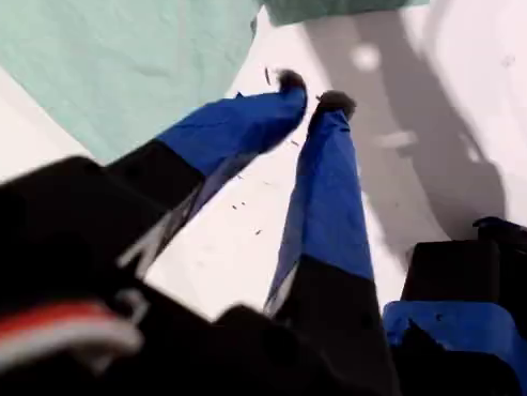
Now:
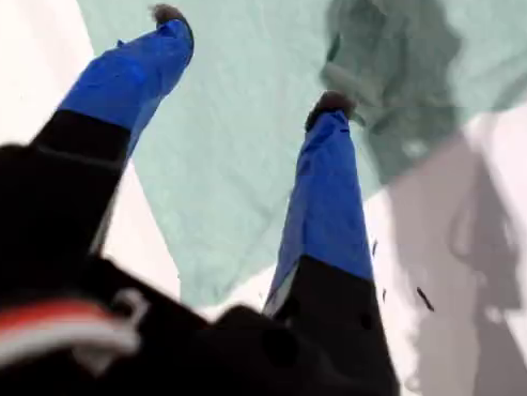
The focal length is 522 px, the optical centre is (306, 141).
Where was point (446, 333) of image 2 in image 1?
[366, 113]
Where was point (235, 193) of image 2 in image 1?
[124, 67]
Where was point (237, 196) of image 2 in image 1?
[128, 69]
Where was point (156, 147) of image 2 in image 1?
[40, 56]
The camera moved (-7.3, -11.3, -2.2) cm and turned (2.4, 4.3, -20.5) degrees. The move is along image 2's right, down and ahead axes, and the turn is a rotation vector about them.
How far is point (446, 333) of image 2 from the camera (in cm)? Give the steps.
Same point in image 1: (366, 113)
Lens distortion: small
Without the rotation = (366, 113) rotated by (-2.4, -4.3, 20.5) degrees = (329, 150)
Parallax in y = 150 - 333 = -183 px
Pixels from centre = 150 - 141 = 9 px
Depth = (focal length * move down - pixels from centre * move ahead) / parallax = (522 * (-11.3) - 9 * (-2.2)) / (-183) = (-5898.6 - (-19.8)) / (-183) = -5878.8 / (-183) = 32.1 cm
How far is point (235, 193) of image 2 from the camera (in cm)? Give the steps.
Same point in image 1: (124, 67)
Lens distortion: small
Without the rotation = (124, 67) rotated by (-2.4, -4.3, 20.5) degrees = (116, 20)
Parallax in y = 20 - 193 = -173 px
Pixels from centre = 20 - 141 = -121 px
Depth = (focal length * move down - pixels from centre * move ahead) / parallax = (522 * (-11.3) - (-121) * (-2.2)) / (-173) = (-5898.6 - 266.2) / (-173) = -6164.8 / (-173) = 35.6 cm
